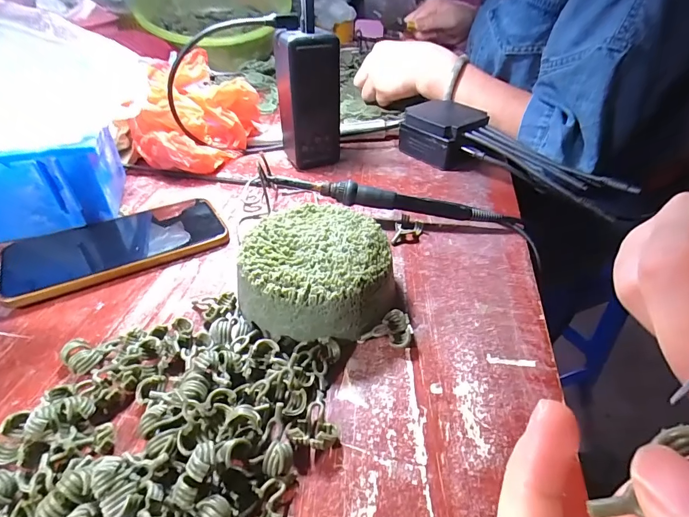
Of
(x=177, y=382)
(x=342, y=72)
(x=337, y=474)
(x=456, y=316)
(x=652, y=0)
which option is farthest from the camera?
(x=342, y=72)

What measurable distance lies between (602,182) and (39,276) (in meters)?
0.523

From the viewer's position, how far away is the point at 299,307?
230mm

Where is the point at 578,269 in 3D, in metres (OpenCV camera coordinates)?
(0.444, 0.021, 0.735)

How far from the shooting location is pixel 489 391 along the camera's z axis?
222mm

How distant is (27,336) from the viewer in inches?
9.97

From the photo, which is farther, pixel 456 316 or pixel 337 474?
pixel 456 316

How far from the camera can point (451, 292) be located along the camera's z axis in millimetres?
286

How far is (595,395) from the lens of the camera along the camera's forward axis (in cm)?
109.8

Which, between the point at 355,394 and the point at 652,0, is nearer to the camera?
the point at 355,394

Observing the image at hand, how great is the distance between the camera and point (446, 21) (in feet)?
2.041

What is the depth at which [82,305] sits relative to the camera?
0.274 metres

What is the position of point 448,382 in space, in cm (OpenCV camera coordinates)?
(6.1, 7.2, 22.7)

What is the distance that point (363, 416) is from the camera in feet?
0.690

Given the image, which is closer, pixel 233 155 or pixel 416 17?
pixel 233 155

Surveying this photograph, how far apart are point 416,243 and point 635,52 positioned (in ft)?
0.904

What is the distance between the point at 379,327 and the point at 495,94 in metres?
0.361

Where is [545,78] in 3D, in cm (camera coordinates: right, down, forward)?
(22.3, -20.0, 43.4)

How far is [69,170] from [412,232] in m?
0.282

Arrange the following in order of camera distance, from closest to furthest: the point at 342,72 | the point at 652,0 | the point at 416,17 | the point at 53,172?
the point at 53,172 < the point at 652,0 < the point at 416,17 < the point at 342,72

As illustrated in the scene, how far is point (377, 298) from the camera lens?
251 mm

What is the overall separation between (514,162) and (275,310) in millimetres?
299

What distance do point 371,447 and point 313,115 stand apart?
1.077 feet
